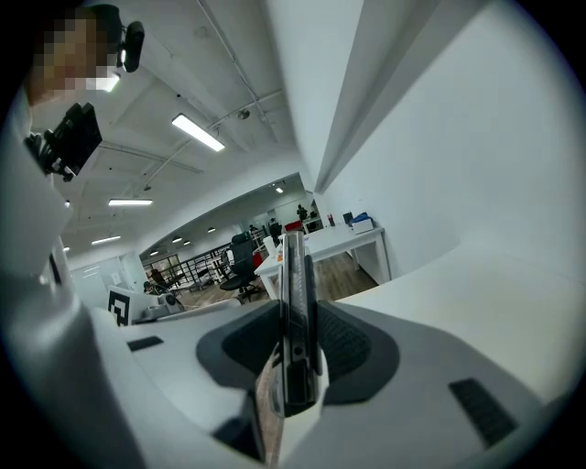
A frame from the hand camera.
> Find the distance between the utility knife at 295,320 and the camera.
0.10 m.
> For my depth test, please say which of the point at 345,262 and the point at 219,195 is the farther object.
The point at 219,195.
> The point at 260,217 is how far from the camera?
4.46 m.
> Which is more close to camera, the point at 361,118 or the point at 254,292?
The point at 361,118.
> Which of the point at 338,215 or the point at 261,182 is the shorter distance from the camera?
The point at 338,215.
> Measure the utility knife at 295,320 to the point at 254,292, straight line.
2.49 m.
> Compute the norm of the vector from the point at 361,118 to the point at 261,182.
3.22 m.
